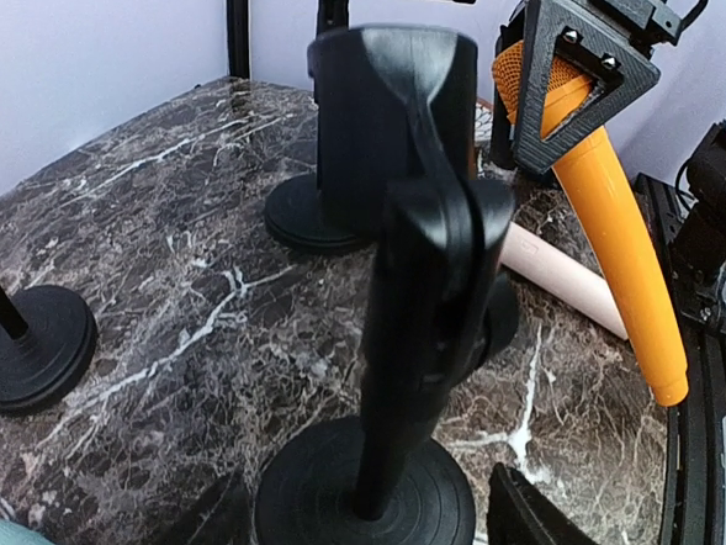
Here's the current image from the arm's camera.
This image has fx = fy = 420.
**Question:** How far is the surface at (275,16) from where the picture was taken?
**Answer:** 649 mm

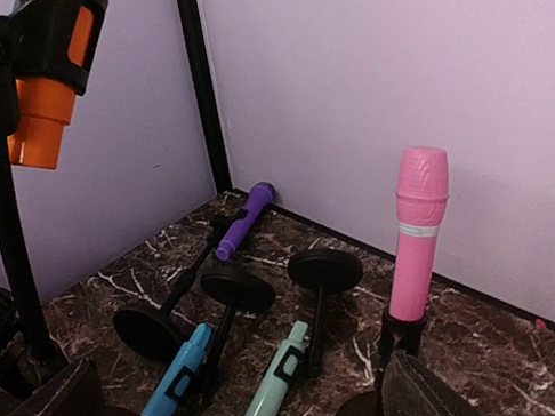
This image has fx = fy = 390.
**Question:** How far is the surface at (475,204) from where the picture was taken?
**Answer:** 524 mm

